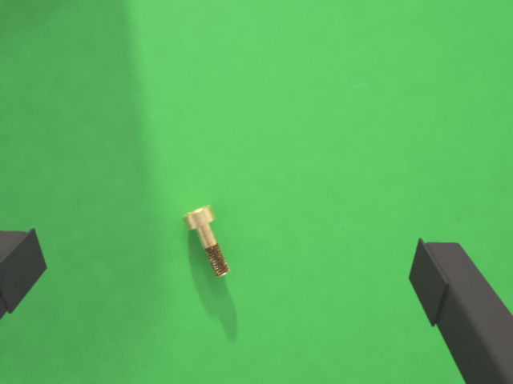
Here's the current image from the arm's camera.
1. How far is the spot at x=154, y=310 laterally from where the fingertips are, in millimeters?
left 44
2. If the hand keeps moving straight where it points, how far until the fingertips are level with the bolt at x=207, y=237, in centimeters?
6.5
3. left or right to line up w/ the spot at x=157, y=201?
left
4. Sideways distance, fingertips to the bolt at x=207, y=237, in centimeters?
left 1.7
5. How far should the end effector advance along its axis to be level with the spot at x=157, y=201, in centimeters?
7.9
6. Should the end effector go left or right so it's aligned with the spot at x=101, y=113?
left
